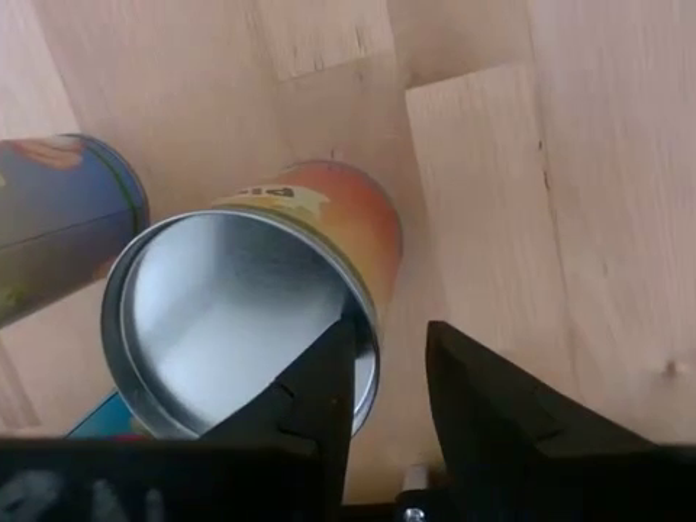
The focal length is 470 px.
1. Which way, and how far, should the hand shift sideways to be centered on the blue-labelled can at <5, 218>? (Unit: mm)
Left: 118 millimeters.
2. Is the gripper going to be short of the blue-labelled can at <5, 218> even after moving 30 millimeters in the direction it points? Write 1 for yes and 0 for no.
1
